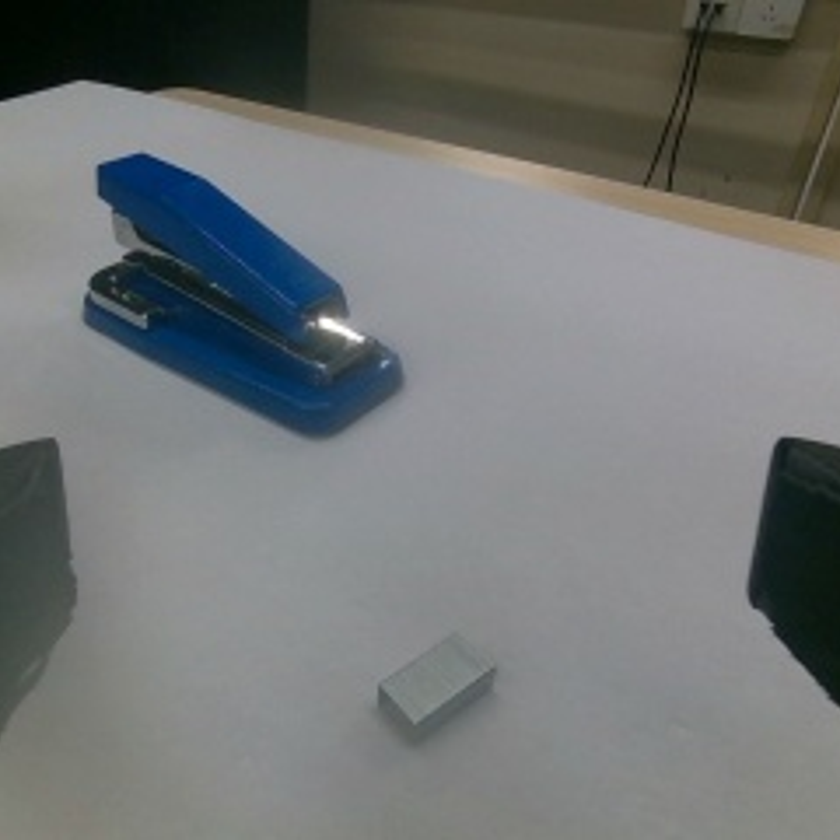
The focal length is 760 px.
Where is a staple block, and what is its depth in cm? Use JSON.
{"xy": [435, 680], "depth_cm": 16.7}
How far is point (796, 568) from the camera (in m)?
0.08
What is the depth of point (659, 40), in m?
1.27
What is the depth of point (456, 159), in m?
0.53
